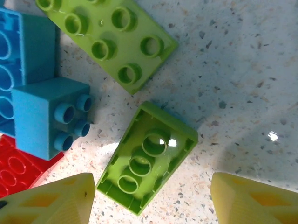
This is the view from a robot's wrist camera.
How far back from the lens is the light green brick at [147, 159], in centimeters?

The light green brick at [147, 159] sits about 9.6 centimeters away.

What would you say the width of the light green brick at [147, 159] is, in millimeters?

Around 31 millimeters, I'd say.

